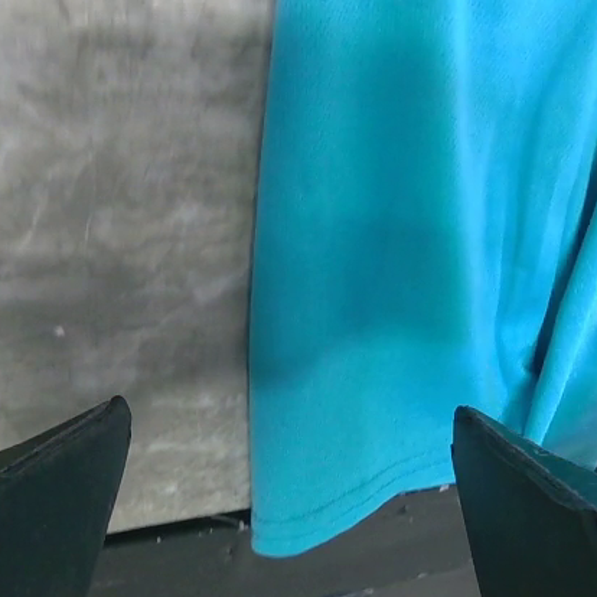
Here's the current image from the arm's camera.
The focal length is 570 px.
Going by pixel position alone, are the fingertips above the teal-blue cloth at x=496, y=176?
No.
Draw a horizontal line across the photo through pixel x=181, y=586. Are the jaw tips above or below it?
Above.
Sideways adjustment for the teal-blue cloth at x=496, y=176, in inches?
Right by 2.6 inches.
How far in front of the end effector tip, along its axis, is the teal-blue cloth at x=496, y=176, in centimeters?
7.8 centimeters.
